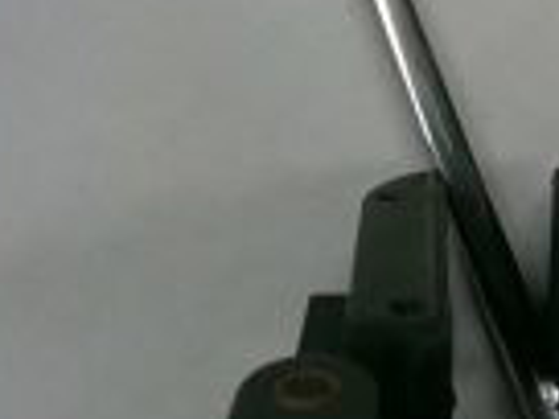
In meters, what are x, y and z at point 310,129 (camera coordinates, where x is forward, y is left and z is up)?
(0.109, -0.004, 0.010)

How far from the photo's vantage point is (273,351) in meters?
0.11

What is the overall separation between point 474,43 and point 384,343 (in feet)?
0.16

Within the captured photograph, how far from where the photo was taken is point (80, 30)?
0.367 ft

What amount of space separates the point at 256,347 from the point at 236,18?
0.04 metres

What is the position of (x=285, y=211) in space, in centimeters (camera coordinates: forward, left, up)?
(11.0, -0.1, 0.0)

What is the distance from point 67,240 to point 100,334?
0.01 meters

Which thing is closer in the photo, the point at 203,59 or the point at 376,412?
the point at 376,412

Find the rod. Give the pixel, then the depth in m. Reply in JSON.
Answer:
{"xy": [388, 2], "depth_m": 0.107}

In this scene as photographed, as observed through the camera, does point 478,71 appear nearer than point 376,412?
No

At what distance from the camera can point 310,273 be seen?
110 millimetres

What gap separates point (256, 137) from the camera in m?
0.11

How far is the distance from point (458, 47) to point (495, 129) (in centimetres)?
1.1

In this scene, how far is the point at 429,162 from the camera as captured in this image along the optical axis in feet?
0.35

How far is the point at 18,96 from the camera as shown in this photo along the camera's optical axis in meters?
0.11

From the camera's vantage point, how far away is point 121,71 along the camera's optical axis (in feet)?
0.37

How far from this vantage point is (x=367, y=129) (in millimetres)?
108
